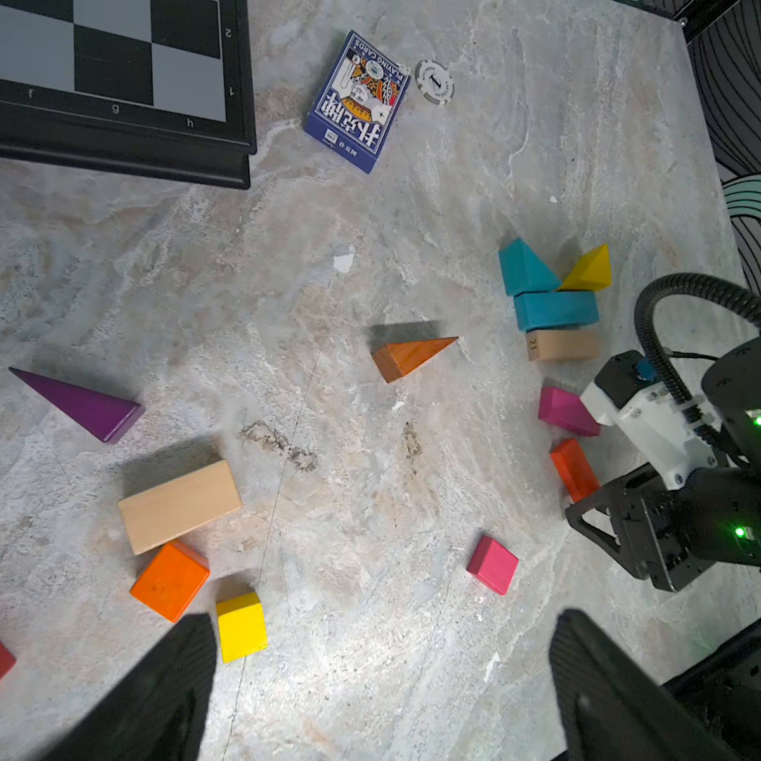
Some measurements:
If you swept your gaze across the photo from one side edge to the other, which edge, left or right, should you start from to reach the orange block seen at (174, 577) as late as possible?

right

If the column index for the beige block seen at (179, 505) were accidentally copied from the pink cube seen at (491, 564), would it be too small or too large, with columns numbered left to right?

too large

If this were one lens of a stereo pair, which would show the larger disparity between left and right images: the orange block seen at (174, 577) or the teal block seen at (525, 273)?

the orange block

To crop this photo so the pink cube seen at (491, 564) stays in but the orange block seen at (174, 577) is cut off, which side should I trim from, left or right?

left

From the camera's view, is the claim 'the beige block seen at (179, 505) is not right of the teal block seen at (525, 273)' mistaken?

no

